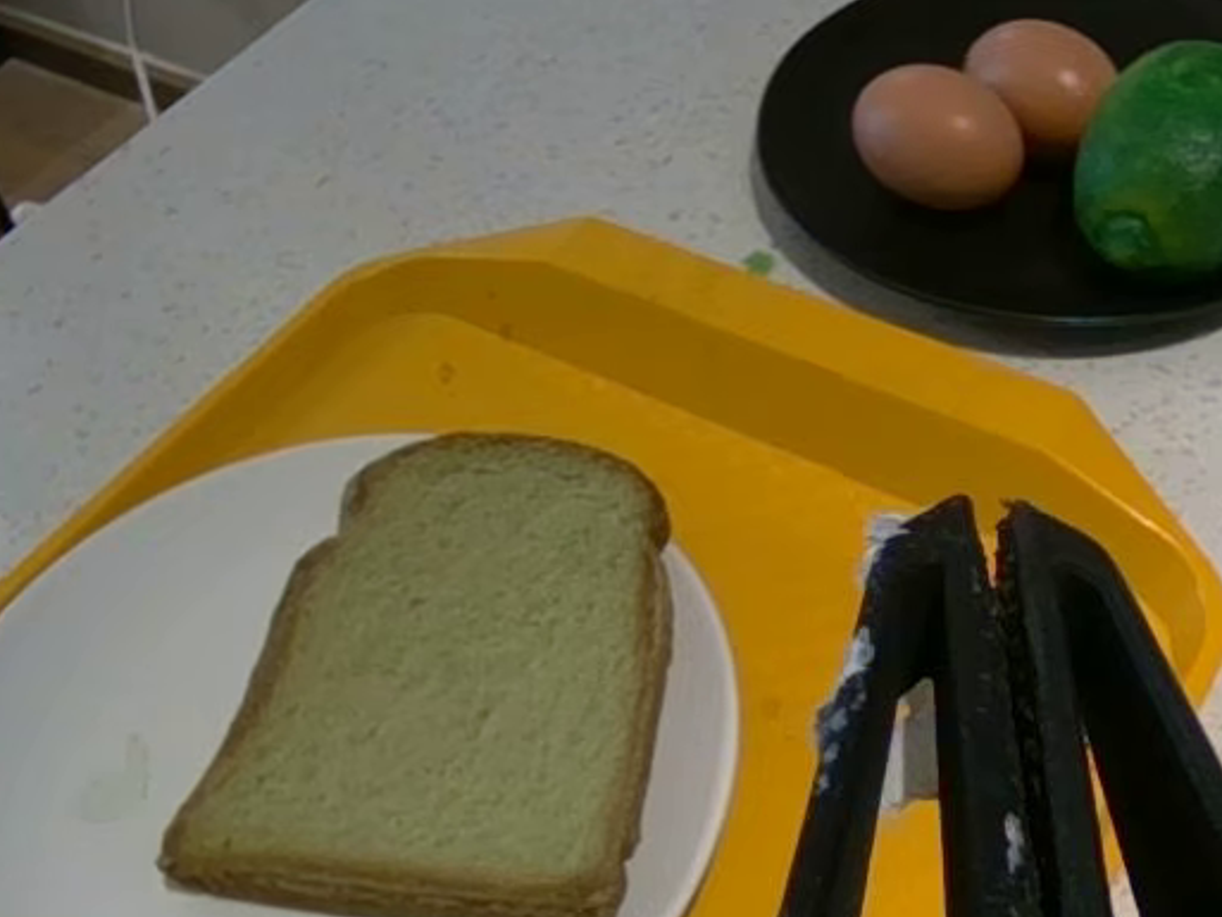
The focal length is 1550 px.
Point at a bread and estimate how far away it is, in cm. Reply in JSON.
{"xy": [425, 780], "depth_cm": 37.1}
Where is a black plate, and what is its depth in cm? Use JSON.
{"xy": [996, 260], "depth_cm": 50.8}
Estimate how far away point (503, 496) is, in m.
0.413
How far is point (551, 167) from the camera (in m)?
0.553
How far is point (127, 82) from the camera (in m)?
2.013
